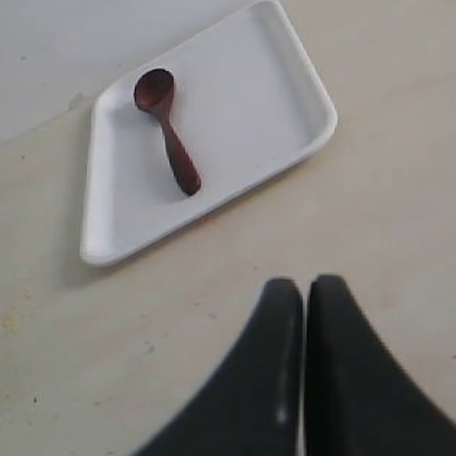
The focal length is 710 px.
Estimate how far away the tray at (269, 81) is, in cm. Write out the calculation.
Real size ≈ 19.6 cm
Opposite edges: (86, 189), (310, 63)
Apparent size = √((310 − 86)² + (189 − 63)²) = 257 px
Distance = focal length × real size ÷ apparent size = 710 × 19.6 ÷ 257 = 54.1 cm
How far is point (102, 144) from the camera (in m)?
0.599
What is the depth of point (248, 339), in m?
0.093
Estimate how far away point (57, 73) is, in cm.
67.9
